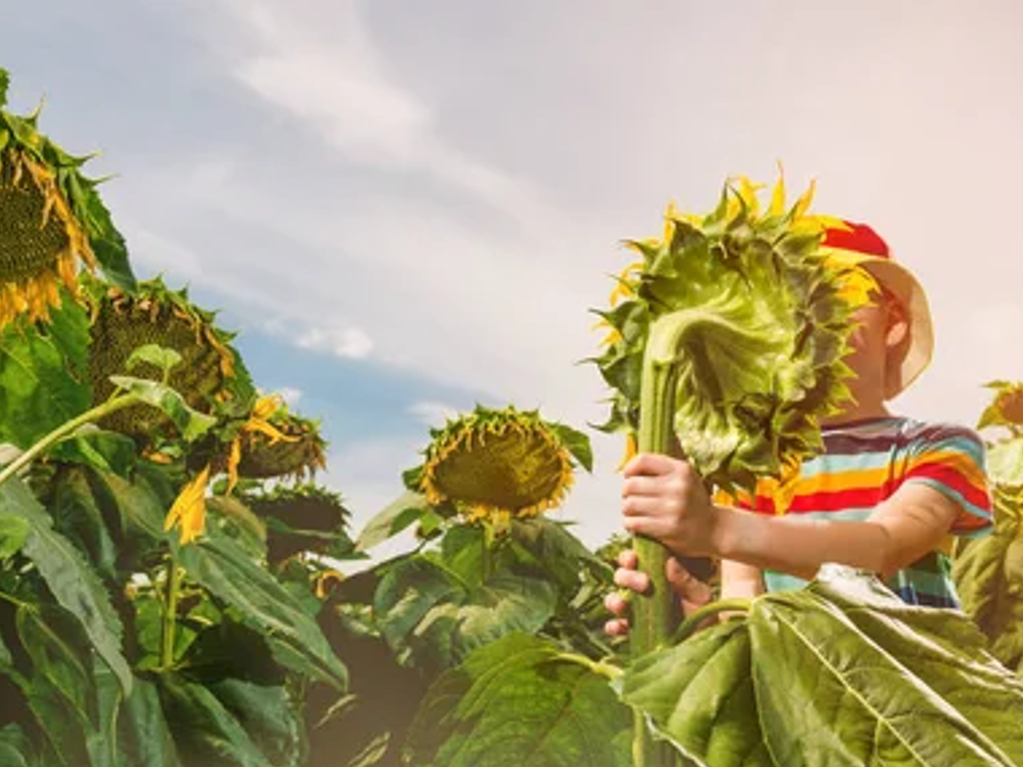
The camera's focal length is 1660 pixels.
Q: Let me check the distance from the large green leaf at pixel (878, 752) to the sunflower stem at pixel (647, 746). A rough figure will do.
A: 23 cm
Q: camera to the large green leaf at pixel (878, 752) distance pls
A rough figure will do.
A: 138 cm
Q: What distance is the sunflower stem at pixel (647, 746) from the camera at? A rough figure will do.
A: 152 cm
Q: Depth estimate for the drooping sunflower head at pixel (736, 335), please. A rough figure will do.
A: 148 cm
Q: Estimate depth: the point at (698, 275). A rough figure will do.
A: 153 cm
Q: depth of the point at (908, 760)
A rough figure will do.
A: 137 cm
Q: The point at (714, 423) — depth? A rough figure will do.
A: 148 cm
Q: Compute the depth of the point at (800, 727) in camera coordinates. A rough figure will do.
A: 141 cm
